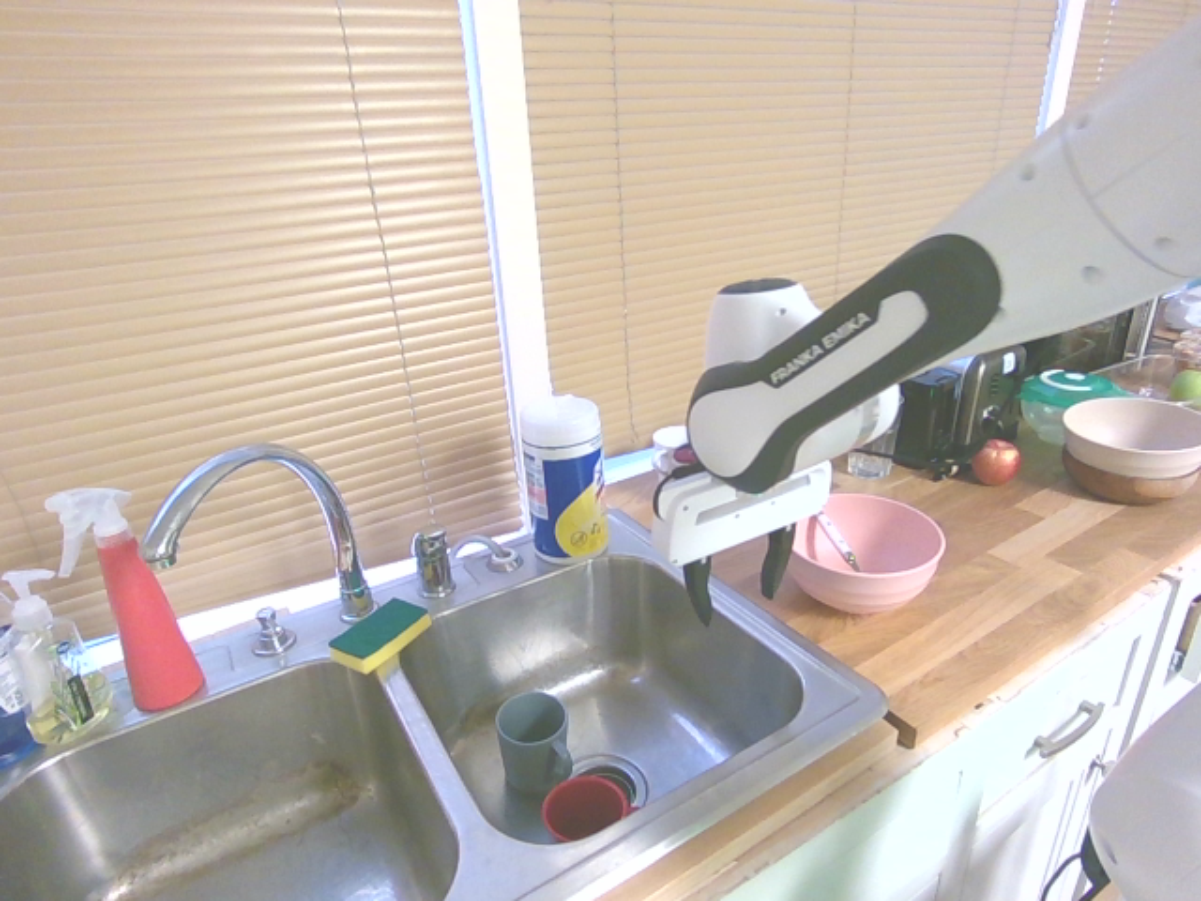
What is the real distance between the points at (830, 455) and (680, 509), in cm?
15.8
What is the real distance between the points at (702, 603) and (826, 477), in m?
0.180
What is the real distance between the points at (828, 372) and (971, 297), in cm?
9.6
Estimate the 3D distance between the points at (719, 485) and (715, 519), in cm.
3.5
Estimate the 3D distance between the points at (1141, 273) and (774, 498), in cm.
39.8
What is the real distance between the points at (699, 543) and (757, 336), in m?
0.206
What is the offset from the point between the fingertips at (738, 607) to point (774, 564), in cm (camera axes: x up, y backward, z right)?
4.8, 0.9, 3.6
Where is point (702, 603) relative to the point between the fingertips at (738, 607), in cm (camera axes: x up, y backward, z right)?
1.3, 4.1, -4.4
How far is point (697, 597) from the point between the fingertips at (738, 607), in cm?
6.2
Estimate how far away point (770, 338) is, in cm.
62.5
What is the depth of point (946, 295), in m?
0.412
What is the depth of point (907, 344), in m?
0.434
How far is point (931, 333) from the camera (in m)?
0.424
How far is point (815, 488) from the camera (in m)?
0.762
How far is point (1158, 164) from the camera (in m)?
0.348
